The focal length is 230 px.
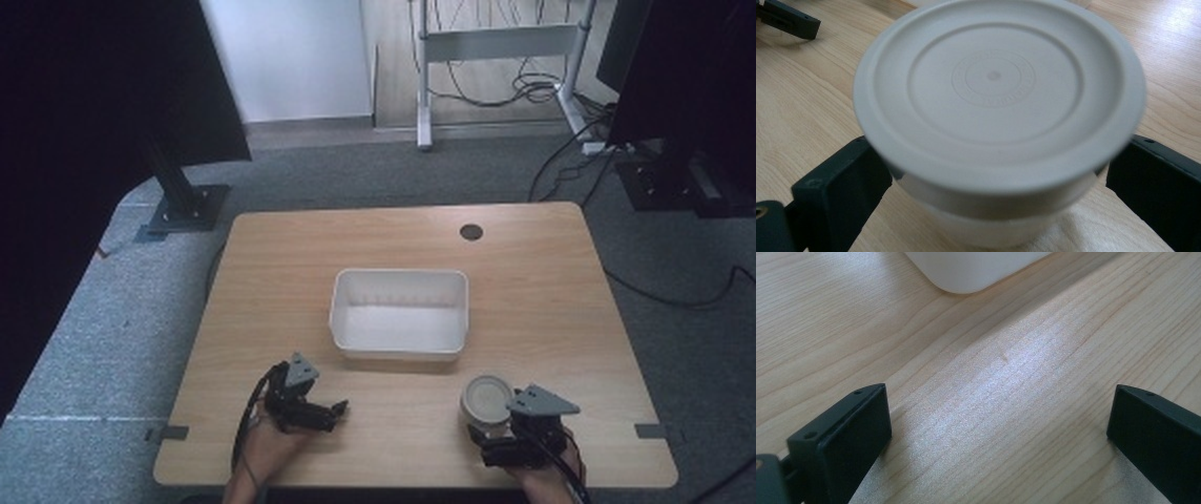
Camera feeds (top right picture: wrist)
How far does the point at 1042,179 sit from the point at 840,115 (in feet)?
0.55

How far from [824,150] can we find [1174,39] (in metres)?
0.29

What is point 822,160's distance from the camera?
0.15 meters

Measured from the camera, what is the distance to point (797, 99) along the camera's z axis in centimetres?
18.3

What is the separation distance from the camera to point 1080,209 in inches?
4.78

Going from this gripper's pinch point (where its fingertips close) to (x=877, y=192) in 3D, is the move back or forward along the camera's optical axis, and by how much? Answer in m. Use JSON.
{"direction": "back", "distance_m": 0.033}

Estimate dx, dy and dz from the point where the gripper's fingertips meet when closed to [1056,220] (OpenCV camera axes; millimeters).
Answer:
(32, 43, 7)

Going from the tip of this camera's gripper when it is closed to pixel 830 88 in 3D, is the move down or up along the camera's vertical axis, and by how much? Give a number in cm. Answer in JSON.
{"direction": "up", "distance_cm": 3.7}

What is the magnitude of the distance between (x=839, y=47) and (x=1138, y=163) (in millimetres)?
254

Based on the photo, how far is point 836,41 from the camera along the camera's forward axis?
227mm

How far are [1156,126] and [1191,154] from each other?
0.078 feet

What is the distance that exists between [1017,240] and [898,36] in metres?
0.10

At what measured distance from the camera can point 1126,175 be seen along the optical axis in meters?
0.08

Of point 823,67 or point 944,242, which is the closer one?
point 944,242

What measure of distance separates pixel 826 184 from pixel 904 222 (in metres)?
0.07

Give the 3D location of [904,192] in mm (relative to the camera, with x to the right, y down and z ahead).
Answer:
(-43, 39, 132)

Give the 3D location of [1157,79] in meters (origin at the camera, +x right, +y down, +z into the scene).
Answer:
(0.136, -0.035, 0.172)

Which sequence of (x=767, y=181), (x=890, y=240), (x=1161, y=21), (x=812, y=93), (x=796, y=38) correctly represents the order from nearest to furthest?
(x=890, y=240), (x=767, y=181), (x=812, y=93), (x=1161, y=21), (x=796, y=38)

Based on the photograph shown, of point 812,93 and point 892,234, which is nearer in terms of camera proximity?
point 892,234

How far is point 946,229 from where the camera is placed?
116 mm

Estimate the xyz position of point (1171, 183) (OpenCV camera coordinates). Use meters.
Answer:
(0.056, 0.016, 0.065)

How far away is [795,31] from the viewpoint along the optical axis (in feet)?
0.71

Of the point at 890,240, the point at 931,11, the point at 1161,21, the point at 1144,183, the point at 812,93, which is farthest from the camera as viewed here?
the point at 1161,21

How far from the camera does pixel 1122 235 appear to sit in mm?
113

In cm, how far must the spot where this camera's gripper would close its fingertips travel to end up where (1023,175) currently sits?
6.1

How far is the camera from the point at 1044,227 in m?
0.12

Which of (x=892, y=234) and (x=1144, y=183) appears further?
(x=892, y=234)
